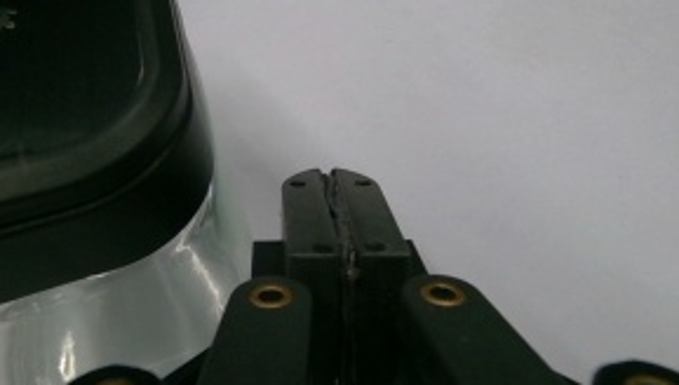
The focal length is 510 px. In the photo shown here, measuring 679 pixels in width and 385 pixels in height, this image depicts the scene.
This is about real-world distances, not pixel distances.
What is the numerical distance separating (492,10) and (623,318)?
5.20 inches

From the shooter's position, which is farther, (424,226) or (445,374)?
(424,226)

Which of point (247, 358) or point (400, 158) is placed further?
point (400, 158)

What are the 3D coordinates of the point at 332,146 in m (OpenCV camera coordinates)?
(-0.003, -0.016, 0.176)

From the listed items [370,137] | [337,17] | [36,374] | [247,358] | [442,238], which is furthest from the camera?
[337,17]

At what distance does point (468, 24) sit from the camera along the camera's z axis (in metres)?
0.212

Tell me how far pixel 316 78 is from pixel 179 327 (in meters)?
0.108

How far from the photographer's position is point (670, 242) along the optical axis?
0.156 meters

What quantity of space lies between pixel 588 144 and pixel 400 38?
0.080 meters

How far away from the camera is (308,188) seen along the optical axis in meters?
0.102

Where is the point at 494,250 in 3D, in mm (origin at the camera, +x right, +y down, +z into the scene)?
(44, 16, 154)

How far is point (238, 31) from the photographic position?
0.212 metres

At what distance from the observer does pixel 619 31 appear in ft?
0.686

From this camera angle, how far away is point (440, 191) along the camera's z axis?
0.166m

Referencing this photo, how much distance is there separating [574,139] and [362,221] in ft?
0.392

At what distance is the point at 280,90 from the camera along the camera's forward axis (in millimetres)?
192

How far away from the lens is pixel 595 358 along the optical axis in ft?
0.448

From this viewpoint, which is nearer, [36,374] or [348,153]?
[36,374]

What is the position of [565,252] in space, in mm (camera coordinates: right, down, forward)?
(64, 17, 153)

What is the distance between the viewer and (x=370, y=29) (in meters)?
0.211

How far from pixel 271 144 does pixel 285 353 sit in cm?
12.4

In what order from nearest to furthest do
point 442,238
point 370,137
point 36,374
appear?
point 36,374 → point 442,238 → point 370,137

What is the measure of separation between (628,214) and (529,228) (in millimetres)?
30
